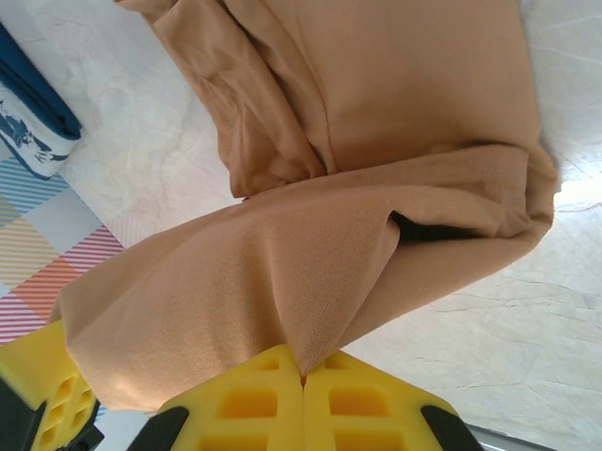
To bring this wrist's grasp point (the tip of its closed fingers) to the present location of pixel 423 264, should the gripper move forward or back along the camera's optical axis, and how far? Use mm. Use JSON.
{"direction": "forward", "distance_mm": 32}

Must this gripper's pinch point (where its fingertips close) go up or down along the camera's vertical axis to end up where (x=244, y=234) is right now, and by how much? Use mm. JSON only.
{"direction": "up", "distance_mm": 33}

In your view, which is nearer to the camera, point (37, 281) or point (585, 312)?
point (585, 312)

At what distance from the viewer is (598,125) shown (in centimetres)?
14.5

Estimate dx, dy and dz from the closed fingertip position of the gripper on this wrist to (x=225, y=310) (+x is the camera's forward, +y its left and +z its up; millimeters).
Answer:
(20, 23, 9)

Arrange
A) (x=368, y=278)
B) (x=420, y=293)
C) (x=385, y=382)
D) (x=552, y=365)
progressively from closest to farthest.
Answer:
(x=385, y=382) < (x=368, y=278) < (x=420, y=293) < (x=552, y=365)

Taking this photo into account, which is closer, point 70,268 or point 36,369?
point 36,369

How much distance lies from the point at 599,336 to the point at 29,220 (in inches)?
29.26

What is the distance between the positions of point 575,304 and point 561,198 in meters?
0.072

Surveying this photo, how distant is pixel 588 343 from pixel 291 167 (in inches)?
8.10

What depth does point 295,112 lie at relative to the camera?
0.718 feet

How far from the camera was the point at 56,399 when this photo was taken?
167 millimetres

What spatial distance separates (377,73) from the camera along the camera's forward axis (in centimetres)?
17.5

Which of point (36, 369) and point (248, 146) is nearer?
point (36, 369)

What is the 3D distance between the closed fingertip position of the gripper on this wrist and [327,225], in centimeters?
3.6

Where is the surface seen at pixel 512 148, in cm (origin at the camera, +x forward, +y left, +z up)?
(15.5, -9.1, 3.3)

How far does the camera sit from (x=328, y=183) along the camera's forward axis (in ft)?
0.630

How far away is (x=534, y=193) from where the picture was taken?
0.167 meters

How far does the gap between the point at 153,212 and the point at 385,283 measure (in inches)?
16.25

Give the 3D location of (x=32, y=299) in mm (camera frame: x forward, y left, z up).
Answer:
(602, 435, -120)

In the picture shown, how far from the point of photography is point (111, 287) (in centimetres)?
17.2

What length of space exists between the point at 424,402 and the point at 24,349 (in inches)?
6.99

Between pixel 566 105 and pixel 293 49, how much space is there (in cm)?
12.9

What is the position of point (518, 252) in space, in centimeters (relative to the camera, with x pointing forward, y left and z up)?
(15.8, -9.6, -1.1)

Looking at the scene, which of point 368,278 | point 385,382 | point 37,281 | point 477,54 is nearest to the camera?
point 385,382

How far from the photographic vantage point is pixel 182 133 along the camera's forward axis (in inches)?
12.42

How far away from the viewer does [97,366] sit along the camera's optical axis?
0.488 ft
